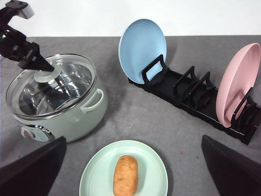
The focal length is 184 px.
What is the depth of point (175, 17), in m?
0.760
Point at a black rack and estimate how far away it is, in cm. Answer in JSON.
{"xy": [192, 95], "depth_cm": 50.1}
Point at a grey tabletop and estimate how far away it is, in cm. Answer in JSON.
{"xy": [134, 119], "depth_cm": 55.1}
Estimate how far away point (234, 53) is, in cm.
67.2
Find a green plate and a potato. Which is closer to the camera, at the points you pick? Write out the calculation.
Green plate: at (98, 175), depth ≈ 44.7 cm
Potato: at (125, 175), depth ≈ 39.2 cm
Depths: 39.2 < 44.7
Closer to the camera: potato
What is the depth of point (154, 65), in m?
0.639
